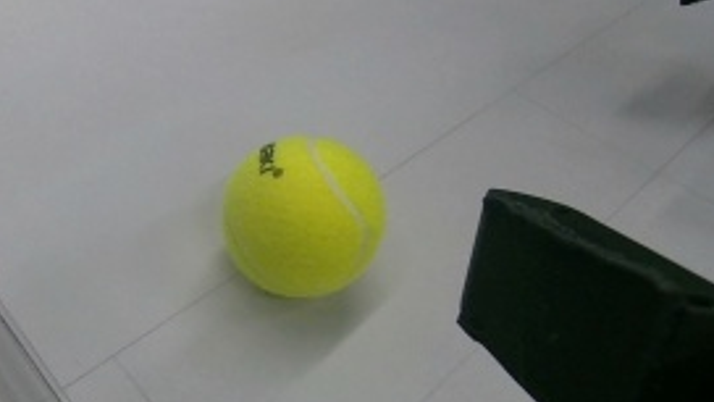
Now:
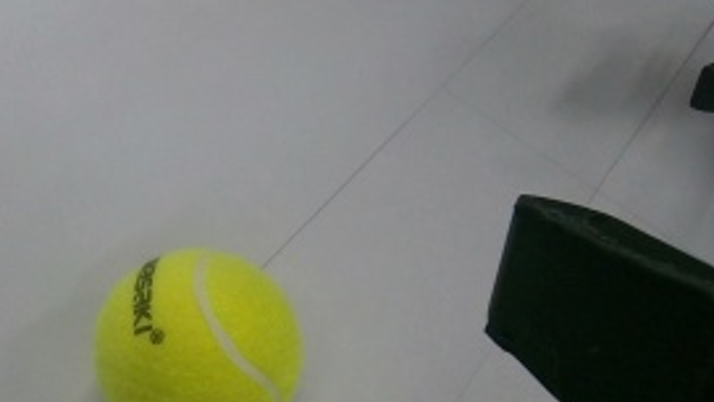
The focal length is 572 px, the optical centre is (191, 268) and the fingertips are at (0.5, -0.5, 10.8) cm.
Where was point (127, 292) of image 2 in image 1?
[254, 155]
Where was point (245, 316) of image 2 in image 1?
[344, 166]
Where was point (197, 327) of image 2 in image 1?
[308, 166]
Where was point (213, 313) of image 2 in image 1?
[321, 160]
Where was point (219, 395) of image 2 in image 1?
[321, 214]
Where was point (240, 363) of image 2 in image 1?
[338, 194]
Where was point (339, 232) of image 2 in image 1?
[418, 180]
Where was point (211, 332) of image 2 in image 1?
[318, 169]
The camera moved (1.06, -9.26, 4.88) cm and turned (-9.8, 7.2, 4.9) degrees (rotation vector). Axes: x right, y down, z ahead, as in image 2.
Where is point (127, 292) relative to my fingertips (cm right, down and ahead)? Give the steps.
In image 1: (254, 155)
Lens distortion: small
With the camera's turn undone = (254, 155) rotated by (9.8, -7.2, -4.9) degrees = (168, 47)
Parallax in y = 47 - 292 = -245 px
Pixels from centre = 47 - 268 = -221 px
Depth = (focal length × move down - pixels from centre × move ahead) / parallax = (572 × (-9.26) - (-221) × 4.88) / (-245) = (-5296.72 - (-1078.48)) / (-245) = -4218.24 / (-245) = 17.2 cm
Right of the camera = (x - centre x) × depth / focal length = (127 - 191) × 17.2 / 572 = -1.9 cm
Down from the camera = (y - centre y) × depth / focal length = (292 - 268) × 17.2 / 572 = 0.7 cm
From the fingertips = (right, down, depth) - fingertips = (-1.9, 0.7, 17.2) - (0.5, -0.5, 10.8) = (-2.4, 1.2, 6.4) cm
Is that point where the fingertips would close? no
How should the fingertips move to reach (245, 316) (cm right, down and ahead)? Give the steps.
In image 1: (344, 166)
Lens distortion: small
With the camera's turn undone = (344, 166) rotated by (9.8, -7.2, -4.9) degrees = (261, 55)
Parallax in y = 55 - 316 = -261 px
Pixels from centre = 55 - 268 = -213 px
Depth = (focal length × move down - pixels from centre × move ahead) / parallax = (572 × (-9.26) - (-213) × 4.88) / (-261) = (-5296.72 - (-1039.44)) / (-261) = -4257.28 / (-261) = 16.3 cm
Right of the camera = (x - centre x) × depth / focal length = (245 - 191) × 16.3 / 572 = 1.5 cm
Down from the camera = (y - centre y) × depth / focal length = (316 - 268) × 16.3 / 572 = 1.4 cm
From the fingertips = (right, down, depth) - fingertips = (1.5, 1.4, 16.3) - (0.5, -0.5, 10.8) = (1.0, 1.9, 5.5) cm
Is that point where the fingertips would close? no
